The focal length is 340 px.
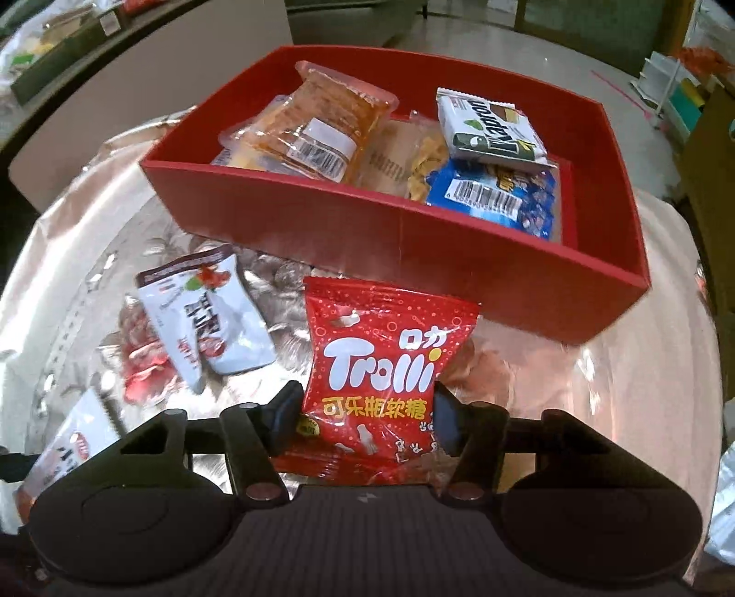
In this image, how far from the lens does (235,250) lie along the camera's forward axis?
0.688ft

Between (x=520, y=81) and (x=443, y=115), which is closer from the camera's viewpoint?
(x=443, y=115)

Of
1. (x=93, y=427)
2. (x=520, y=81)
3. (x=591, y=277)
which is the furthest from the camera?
(x=520, y=81)

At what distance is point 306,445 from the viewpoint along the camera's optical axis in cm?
11.6

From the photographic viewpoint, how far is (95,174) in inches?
9.62

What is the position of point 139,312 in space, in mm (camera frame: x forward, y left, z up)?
(194, 153, -1)

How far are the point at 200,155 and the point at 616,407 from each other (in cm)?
31.4

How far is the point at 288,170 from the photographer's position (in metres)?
0.18

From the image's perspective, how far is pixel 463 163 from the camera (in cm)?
17.7

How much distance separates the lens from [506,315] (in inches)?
6.73

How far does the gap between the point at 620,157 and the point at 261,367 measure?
0.803 feet

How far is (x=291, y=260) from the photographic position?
20.2cm

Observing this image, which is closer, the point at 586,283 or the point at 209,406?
the point at 586,283

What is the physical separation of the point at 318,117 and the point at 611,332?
0.23m

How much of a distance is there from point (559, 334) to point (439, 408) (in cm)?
9.8

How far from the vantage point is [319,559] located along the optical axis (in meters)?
0.04

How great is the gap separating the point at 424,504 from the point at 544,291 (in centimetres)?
12.0

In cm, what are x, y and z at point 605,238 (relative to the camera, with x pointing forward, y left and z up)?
(15.7, -13.5, 4.1)

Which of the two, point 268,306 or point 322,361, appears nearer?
point 322,361

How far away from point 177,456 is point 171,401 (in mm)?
128

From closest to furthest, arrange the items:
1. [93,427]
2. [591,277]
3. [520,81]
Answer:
[591,277] < [93,427] < [520,81]

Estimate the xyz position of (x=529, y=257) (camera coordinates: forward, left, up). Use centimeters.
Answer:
(12.6, -6.6, 2.2)

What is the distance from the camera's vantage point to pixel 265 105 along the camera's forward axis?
0.810 feet
